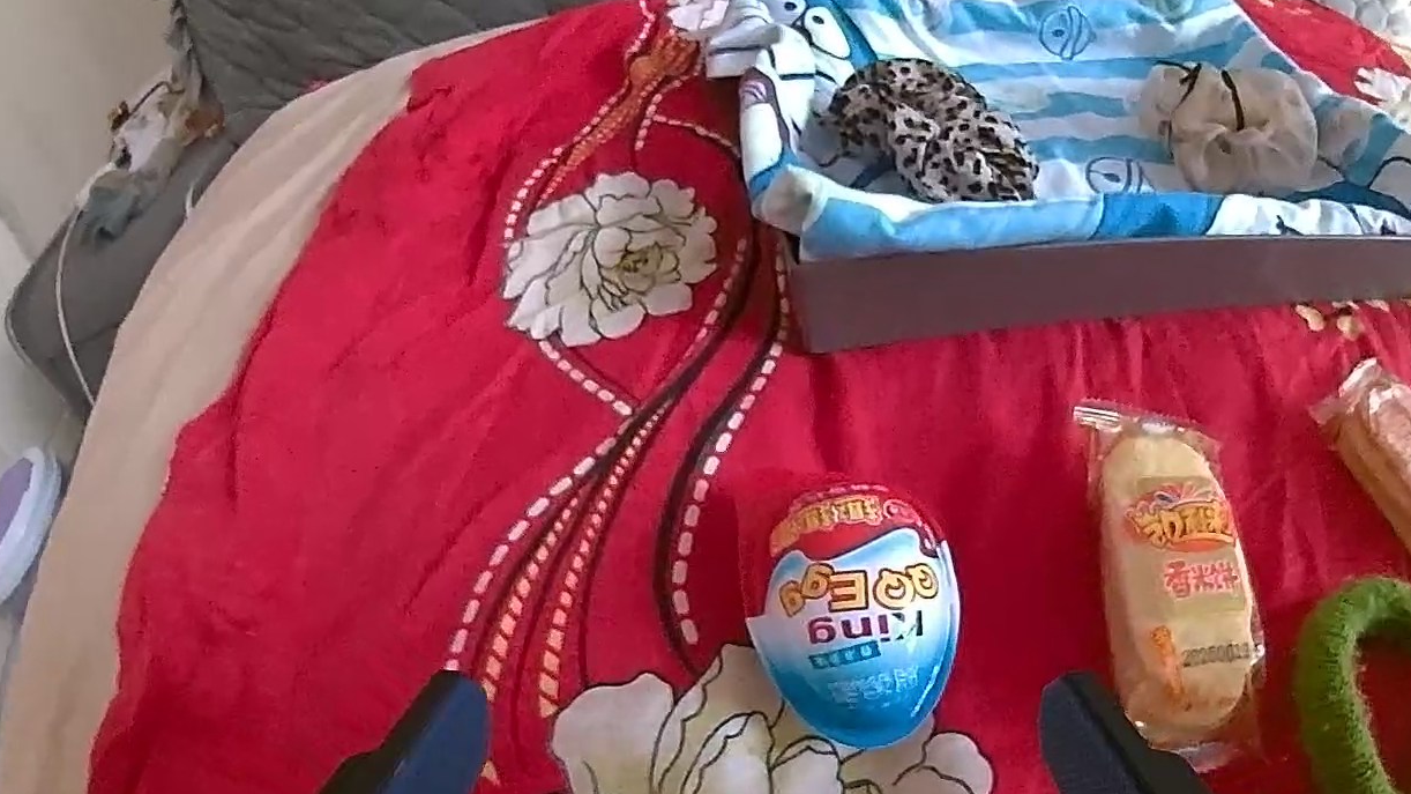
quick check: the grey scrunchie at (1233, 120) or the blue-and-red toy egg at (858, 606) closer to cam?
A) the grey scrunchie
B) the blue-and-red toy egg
B
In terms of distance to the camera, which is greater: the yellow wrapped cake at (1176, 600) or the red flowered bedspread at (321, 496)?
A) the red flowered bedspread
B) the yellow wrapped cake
A
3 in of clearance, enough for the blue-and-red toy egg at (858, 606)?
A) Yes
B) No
A
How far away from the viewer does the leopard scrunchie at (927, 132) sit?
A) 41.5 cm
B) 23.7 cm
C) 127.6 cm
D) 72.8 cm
B
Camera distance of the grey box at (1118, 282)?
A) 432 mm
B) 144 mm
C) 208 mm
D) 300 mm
C
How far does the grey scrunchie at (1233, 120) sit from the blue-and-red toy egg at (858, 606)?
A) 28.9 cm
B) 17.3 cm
A
